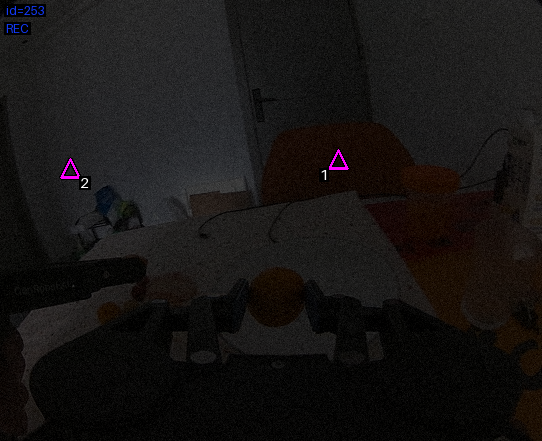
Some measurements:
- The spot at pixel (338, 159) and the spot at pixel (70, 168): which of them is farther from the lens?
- the spot at pixel (70, 168)
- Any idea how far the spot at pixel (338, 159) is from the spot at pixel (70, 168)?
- roughly 7.6 feet
